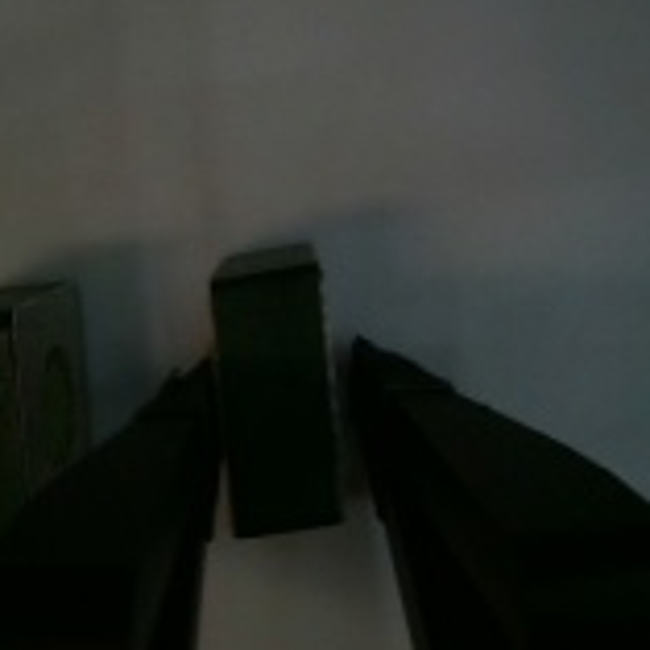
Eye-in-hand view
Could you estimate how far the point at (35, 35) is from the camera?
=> 0.144 m
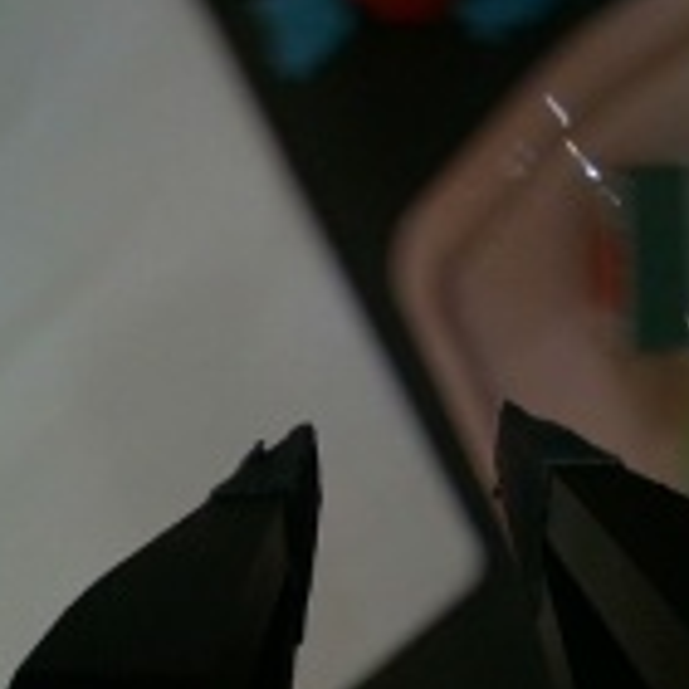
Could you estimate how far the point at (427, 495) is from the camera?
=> 0.245 m
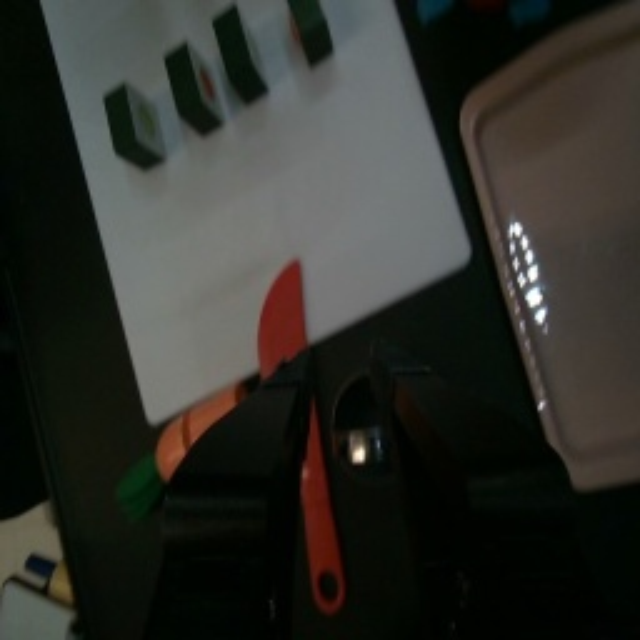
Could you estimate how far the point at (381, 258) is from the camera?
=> 0.285 m
